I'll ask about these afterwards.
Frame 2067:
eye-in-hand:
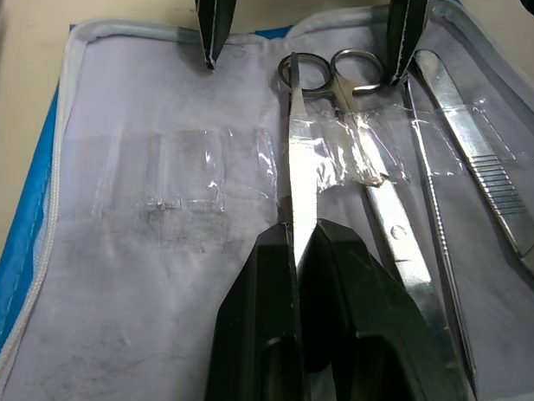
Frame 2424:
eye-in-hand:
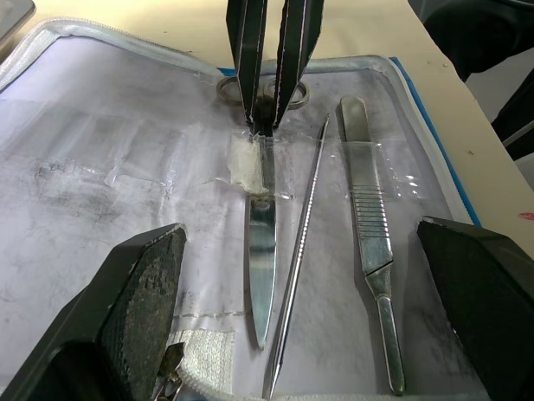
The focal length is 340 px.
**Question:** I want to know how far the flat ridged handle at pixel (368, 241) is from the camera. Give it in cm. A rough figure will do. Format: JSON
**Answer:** {"value_cm": 10}

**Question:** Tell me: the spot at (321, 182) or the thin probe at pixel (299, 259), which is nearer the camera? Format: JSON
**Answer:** {"value": "thin probe at pixel (299, 259)"}

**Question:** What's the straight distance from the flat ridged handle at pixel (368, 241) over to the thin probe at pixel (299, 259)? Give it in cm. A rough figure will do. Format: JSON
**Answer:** {"value_cm": 2}

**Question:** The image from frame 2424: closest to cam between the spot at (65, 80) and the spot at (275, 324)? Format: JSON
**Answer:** {"value": "spot at (275, 324)"}

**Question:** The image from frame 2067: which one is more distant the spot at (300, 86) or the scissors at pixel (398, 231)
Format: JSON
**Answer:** {"value": "spot at (300, 86)"}

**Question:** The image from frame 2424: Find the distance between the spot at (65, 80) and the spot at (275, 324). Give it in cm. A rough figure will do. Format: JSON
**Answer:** {"value_cm": 14}

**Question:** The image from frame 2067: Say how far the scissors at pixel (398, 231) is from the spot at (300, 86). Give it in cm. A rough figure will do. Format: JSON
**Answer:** {"value_cm": 7}

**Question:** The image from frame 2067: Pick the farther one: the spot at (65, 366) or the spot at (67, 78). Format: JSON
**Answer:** {"value": "spot at (67, 78)"}

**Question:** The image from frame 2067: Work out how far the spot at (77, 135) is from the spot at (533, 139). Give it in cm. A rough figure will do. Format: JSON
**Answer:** {"value_cm": 16}

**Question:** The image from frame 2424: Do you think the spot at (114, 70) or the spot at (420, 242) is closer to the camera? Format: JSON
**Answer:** {"value": "spot at (420, 242)"}

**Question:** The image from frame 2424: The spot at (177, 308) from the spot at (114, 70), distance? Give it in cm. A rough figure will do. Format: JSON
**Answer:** {"value_cm": 13}

